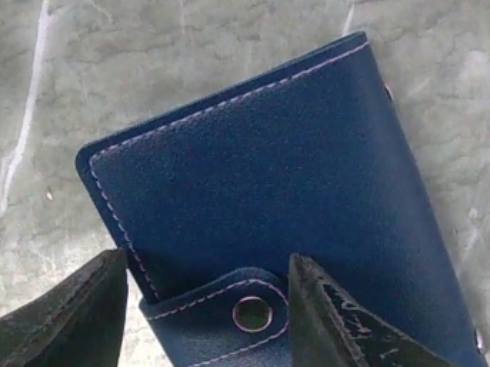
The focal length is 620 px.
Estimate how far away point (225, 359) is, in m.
0.16
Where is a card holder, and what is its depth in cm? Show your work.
Location: (269, 173)
Edges: (150, 325), (431, 207)
Apparent size = sqrt((431 - 150)^2 + (325 - 207)^2) = 305 px
Actual size: about 7.6 cm
Depth = focal length * actual size / apparent size = 620 * 7.6 / 305 = 15.4 cm
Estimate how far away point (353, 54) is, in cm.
14.0
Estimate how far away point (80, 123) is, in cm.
16.5
